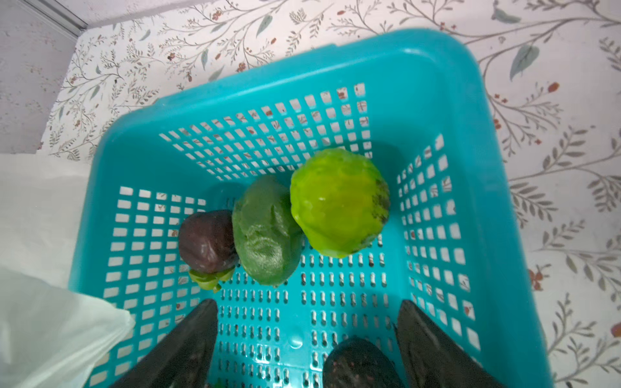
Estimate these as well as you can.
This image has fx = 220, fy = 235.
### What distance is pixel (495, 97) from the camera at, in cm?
18.6

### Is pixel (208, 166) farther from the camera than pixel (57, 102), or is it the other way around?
pixel (57, 102)

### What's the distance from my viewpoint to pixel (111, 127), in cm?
17.2

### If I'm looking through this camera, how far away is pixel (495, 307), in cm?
8.0

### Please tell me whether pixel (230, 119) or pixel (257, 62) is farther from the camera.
pixel (257, 62)

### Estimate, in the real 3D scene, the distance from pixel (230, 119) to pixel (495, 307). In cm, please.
17.0

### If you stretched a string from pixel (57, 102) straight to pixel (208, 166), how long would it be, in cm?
46.6

